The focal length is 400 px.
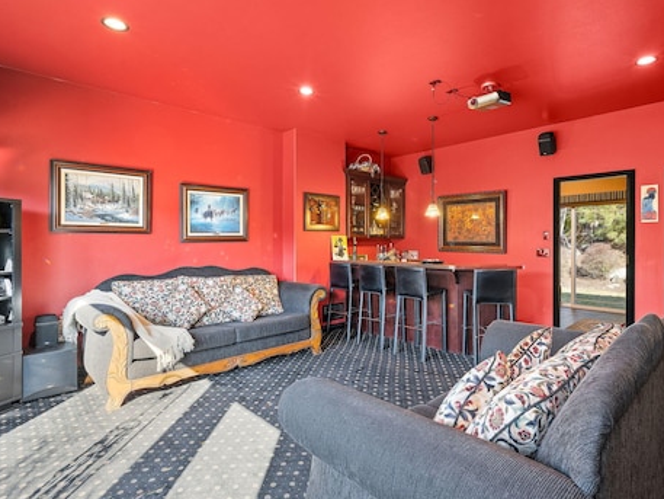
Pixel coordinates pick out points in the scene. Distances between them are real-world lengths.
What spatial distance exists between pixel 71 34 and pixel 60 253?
188cm

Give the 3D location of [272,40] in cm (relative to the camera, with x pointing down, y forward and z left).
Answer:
(-146, 282, 40)

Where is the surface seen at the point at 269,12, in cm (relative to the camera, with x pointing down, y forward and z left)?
(-146, 248, 37)

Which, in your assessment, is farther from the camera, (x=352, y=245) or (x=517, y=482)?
(x=352, y=245)

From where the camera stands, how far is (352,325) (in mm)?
5344

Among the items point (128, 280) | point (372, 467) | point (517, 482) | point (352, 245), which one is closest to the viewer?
point (517, 482)

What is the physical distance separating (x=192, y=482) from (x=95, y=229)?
2729mm

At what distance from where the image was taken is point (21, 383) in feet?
10.5

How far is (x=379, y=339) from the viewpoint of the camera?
4.55 meters

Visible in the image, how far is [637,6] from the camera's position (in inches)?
86.9

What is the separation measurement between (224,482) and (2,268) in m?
2.53

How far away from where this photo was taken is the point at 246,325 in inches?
155

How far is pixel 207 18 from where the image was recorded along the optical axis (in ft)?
8.46

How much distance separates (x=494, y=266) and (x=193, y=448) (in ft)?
10.0

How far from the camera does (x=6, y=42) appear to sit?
9.99ft

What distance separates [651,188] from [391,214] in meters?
3.38

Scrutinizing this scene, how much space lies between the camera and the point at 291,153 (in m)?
5.11

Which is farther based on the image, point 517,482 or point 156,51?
point 156,51

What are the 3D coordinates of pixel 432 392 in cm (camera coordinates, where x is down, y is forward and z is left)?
(115, 324, -82)

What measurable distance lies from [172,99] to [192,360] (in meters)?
2.54

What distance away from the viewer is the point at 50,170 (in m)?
3.73

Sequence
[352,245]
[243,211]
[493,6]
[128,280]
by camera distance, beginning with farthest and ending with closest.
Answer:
[352,245], [243,211], [128,280], [493,6]

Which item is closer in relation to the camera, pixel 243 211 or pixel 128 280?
pixel 128 280
